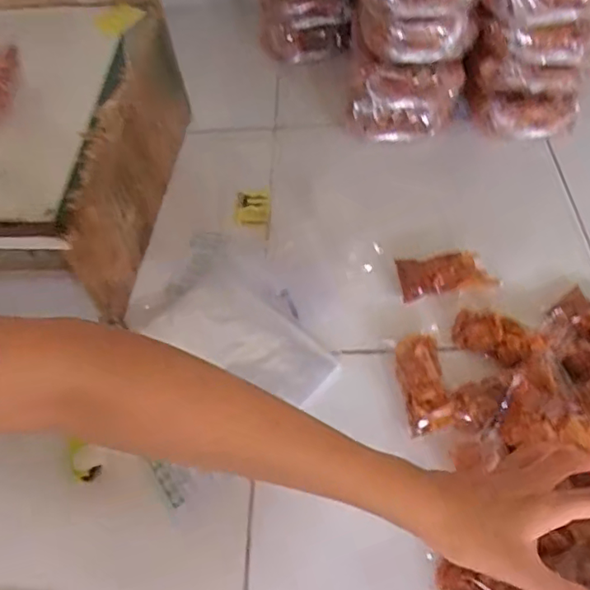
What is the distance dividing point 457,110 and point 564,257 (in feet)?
0.82

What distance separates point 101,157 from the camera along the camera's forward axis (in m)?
0.58

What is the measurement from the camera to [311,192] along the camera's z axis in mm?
755

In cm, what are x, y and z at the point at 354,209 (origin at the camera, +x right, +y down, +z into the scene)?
(7.8, -11.2, 71.7)

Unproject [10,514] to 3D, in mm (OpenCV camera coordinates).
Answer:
(-263, 202, 539)

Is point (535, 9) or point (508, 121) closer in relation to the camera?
point (535, 9)

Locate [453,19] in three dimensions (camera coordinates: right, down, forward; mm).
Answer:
(199, -346, 668)

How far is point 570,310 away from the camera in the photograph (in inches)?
23.17

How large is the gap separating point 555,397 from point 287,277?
1.032 feet

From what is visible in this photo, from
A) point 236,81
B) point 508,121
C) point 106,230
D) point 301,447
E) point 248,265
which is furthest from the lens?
point 236,81

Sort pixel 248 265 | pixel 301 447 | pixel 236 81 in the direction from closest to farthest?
pixel 301 447 → pixel 248 265 → pixel 236 81

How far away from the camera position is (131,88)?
2.215 ft

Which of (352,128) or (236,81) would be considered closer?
(352,128)

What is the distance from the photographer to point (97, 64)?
2.418 ft

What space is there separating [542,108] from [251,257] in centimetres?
45.6

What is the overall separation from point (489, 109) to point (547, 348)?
0.38 m

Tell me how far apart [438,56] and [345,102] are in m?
0.16

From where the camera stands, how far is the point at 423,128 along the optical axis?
0.79m

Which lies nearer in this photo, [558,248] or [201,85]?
[558,248]

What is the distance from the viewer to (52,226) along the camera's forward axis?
0.54 metres

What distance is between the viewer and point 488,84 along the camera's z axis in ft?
2.41

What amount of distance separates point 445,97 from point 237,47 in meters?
0.63

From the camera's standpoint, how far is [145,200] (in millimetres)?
723
